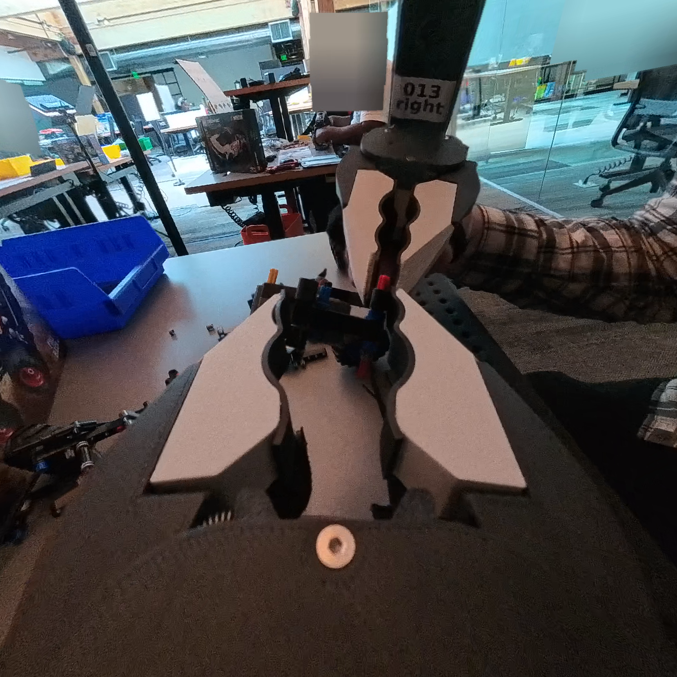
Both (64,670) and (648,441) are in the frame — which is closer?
(64,670)

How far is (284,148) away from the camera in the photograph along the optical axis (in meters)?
2.045

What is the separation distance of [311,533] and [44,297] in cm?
50.3

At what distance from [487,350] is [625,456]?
0.616ft

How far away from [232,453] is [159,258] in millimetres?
571

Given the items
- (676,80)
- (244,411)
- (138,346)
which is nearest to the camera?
(244,411)

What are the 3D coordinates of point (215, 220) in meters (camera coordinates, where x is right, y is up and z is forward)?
(-1.295, 1.236, 3.251)

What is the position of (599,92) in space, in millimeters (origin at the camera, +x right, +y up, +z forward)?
(3008, 2845, 3554)

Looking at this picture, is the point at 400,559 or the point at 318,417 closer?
the point at 400,559

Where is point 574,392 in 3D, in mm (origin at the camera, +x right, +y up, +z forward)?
(292, -67, 397)

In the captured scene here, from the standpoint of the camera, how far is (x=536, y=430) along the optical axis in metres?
0.073

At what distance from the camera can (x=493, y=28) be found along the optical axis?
9.695 feet

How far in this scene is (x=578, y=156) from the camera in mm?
3155

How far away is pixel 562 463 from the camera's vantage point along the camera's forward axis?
0.066 metres

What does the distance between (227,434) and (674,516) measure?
0.386 m

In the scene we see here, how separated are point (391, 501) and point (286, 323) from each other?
15.8 centimetres

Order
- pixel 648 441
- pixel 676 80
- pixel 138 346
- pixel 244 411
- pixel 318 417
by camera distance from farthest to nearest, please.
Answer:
pixel 676 80 > pixel 138 346 > pixel 648 441 > pixel 318 417 > pixel 244 411

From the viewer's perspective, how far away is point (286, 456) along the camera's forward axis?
0.077m

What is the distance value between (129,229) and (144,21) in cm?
669.0

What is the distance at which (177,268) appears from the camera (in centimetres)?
59.2

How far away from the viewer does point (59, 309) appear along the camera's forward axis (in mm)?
405

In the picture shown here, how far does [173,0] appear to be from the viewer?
4.521 meters

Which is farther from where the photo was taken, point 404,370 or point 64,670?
point 404,370
